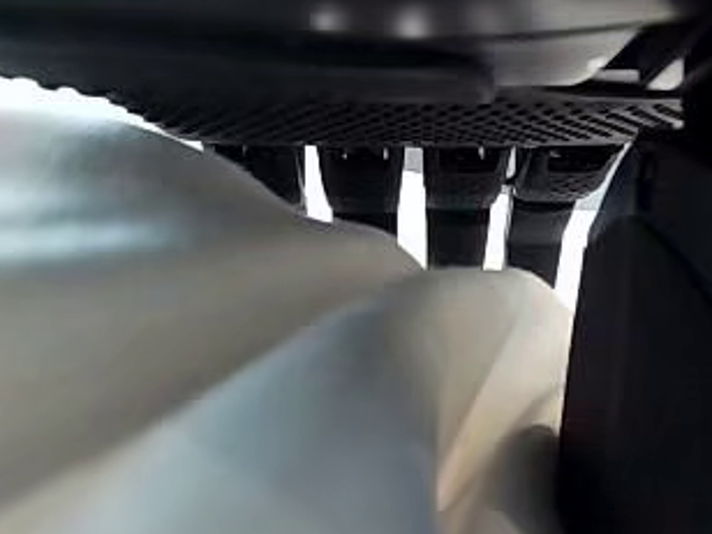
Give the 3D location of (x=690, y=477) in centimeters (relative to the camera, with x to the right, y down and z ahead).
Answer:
(2.5, 1.6, 5.0)

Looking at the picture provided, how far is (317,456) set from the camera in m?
0.070

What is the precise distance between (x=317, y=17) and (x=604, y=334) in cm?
3.6

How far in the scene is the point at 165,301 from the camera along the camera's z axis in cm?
8.6

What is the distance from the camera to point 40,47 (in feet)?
0.206

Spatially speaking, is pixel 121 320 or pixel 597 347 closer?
pixel 597 347

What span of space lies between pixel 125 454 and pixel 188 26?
0.140 ft

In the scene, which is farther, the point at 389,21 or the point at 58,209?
the point at 58,209

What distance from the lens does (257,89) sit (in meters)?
0.069

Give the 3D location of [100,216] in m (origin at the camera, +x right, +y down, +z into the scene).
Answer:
(-0.033, -0.007, 0.094)

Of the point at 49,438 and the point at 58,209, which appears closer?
the point at 49,438

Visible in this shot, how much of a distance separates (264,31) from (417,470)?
4.5 centimetres

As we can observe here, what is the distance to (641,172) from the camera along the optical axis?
5.8 cm

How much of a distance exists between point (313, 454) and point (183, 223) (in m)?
0.040

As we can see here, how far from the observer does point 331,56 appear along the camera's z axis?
0.060 meters

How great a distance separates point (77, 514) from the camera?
0.068m

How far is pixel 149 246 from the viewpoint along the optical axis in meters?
0.091

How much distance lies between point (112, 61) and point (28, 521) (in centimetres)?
4.3

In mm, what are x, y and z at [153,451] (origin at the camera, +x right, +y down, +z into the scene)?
(-20, 19, 72)

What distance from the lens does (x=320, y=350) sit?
8.0 centimetres

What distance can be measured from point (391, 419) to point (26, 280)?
46 mm
